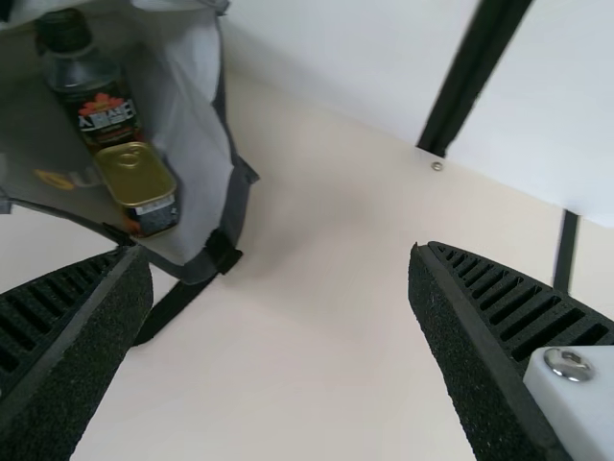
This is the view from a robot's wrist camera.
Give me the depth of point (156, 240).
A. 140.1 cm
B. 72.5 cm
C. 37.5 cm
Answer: C.
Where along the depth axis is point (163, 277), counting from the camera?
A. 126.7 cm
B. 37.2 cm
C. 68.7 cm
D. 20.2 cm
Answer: B.
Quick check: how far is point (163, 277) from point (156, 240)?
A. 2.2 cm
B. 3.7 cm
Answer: B.
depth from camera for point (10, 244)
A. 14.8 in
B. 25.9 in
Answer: A.
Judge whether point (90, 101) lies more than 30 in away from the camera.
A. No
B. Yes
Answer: A.
